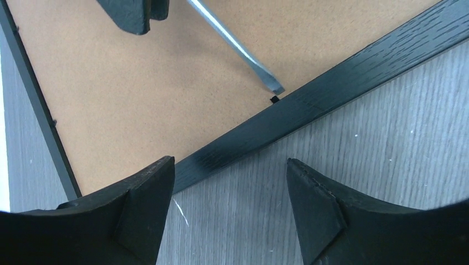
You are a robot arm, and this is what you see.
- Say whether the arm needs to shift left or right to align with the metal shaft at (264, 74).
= right
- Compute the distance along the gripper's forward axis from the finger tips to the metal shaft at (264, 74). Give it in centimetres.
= 2.9
